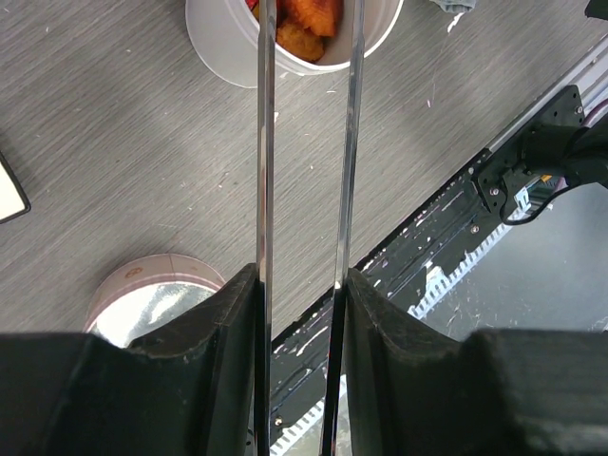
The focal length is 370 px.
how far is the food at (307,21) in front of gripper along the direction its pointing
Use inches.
About 8.0 inches.
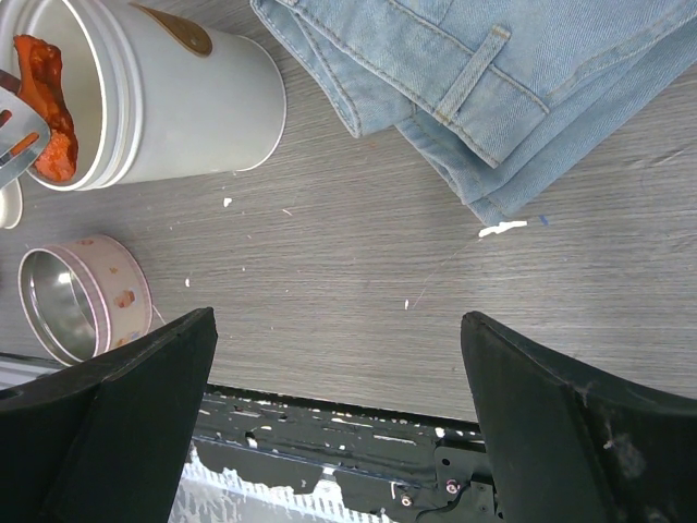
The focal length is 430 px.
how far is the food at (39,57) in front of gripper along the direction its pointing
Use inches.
About 5.4 inches.
